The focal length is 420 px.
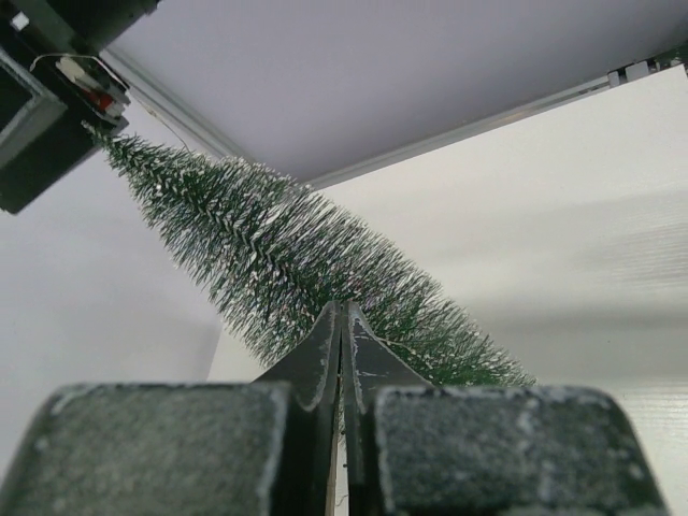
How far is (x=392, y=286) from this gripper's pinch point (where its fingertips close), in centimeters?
3.7

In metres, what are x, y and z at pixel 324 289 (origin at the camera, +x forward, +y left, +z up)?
(0.174, 0.010, -0.012)

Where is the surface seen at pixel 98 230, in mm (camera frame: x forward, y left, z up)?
(630, 377, 46)

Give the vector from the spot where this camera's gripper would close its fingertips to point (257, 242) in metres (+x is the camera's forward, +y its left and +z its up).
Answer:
(0.027, 0.036, 0.026)

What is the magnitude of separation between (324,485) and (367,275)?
0.380 ft

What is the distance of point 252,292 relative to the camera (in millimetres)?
178

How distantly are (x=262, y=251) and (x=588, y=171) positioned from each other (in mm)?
435

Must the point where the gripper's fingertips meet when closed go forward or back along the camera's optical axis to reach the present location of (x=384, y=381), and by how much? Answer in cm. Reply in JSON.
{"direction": "back", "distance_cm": 6.8}

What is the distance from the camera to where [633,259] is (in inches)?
15.73

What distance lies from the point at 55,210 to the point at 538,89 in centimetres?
71.1

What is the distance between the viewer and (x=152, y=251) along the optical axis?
693 millimetres

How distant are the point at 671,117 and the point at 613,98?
7.1 cm

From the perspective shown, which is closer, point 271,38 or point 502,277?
point 502,277

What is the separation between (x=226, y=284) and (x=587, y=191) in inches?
16.93

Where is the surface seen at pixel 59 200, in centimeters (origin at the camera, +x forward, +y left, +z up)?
(59.4, 41.2, 8.7)

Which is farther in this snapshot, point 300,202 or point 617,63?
point 617,63

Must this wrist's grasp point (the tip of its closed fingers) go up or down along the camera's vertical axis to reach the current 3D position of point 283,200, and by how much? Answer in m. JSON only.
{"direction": "up", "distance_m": 0.044}

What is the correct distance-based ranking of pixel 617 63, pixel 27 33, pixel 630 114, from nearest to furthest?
1. pixel 27 33
2. pixel 630 114
3. pixel 617 63

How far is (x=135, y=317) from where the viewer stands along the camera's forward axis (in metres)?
0.653

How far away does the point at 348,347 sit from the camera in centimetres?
10.2

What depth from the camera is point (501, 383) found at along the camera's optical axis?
6.89 inches

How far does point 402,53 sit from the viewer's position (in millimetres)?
601

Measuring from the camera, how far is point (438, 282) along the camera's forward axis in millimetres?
520

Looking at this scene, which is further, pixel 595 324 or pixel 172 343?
pixel 172 343

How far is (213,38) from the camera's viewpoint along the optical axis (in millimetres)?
635

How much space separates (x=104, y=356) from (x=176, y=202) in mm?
540

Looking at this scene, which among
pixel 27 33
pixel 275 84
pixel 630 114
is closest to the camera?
pixel 27 33
